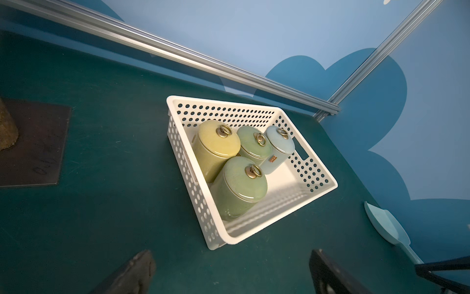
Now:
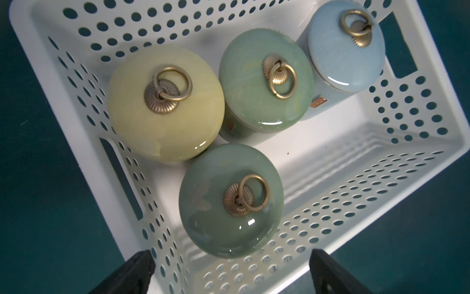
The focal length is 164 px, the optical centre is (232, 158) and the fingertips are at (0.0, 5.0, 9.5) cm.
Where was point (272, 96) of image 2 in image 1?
[258, 144]
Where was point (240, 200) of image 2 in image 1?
[252, 171]
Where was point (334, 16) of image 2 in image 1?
[274, 128]
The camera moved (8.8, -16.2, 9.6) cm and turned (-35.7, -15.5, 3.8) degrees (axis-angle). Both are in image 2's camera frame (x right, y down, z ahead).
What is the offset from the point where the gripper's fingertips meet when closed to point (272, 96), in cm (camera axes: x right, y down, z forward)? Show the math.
In image 1: (258, 144)
Lens distortion: small
Corrected for the turn = (258, 144) rotated by (35.7, 15.5, -3.8) degrees = (320, 3)
Shift in y = 3 - 96 = -93 px
Pixels from centre = 3 - 158 = -155 px
Depth = (focal length * move down - pixels from centre * move ahead) / shift = (164 * (-16.2) - (-155) * 9.6) / (-93) = (-2656.8 - (-1488)) / (-93) = -1168.8 / (-93) = 12.6 cm
Right of the camera: about 3.1 cm
Down from the camera: about -4.4 cm
Offset = (right, down, depth) - fingertips = (3.1, -4.4, 12.6) - (0.0, 5.0, 9.5) = (3.1, -9.4, 3.1) cm
Between the fingers? no
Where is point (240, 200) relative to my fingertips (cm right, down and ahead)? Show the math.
In image 1: (252, 171)
Lens distortion: small
Corrected for the turn = (252, 171) rotated by (35.7, 15.5, -3.8) degrees = (306, 51)
Shift in y = 51 - 200 = -149 px
Pixels from centre = 51 - 158 = -107 px
Depth = (focal length * move down - pixels from centre * move ahead) / shift = (164 * (-16.2) - (-107) * 9.6) / (-149) = (-2656.8 - (-1027.2)) / (-149) = -1629.6 / (-149) = 10.9 cm
Right of the camera: about 0.5 cm
Down from the camera: about 2.6 cm
Offset = (right, down, depth) - fingertips = (0.5, 2.6, 10.9) - (0.0, 5.0, 9.5) = (0.5, -2.4, 1.4) cm
Between the fingers? no
